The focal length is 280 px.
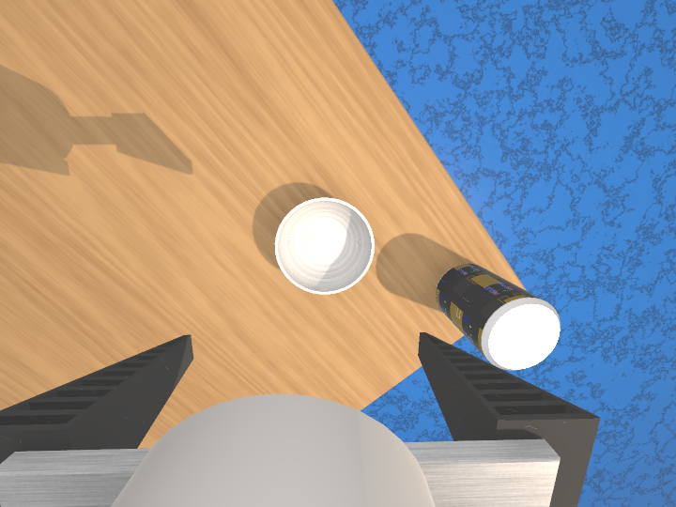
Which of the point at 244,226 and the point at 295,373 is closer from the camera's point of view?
the point at 244,226

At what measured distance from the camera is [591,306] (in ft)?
3.888

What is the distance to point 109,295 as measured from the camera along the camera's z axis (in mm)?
324

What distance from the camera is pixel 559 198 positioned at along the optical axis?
41.35 inches

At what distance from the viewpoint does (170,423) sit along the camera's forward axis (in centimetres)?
37.6

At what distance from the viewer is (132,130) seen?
11.09 inches

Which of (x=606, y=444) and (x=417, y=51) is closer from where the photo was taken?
(x=417, y=51)

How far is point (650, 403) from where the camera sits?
1.354 meters

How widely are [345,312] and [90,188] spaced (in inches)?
12.18

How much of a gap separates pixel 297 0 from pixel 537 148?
1058mm

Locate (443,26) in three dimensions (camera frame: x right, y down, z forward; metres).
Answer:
(0.332, -0.712, 0.876)

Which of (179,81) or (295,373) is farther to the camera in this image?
(295,373)

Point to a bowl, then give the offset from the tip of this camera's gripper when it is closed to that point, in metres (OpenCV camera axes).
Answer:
(324, 246), offset (-0.001, -0.051, 0.194)

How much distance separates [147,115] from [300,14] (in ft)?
0.588

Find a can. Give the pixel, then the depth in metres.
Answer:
(499, 316), 0.242 metres

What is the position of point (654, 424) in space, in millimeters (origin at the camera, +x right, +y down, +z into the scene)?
(1583, 856, 1394)

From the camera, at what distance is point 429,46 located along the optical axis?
2.912 ft

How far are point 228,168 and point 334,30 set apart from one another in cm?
17.2

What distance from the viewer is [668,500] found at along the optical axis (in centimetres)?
155.4
